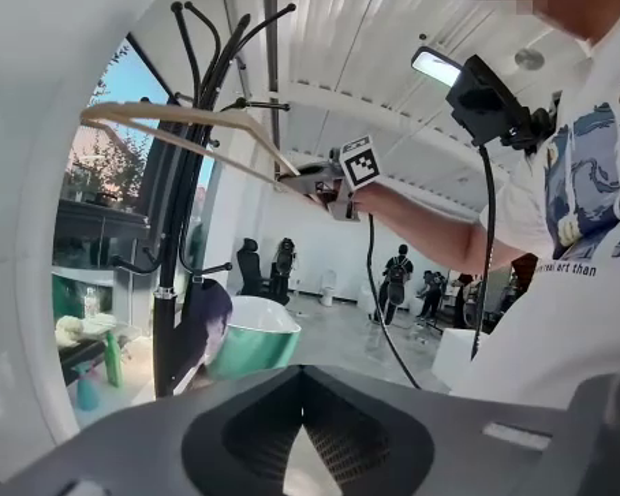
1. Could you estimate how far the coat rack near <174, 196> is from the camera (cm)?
36.4 cm
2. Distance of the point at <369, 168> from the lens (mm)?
346 mm
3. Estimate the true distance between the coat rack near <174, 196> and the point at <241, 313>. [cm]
161.7 cm
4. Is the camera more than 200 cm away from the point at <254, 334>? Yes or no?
No
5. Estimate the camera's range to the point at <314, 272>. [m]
4.632 m
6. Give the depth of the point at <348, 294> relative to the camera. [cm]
474.1 cm
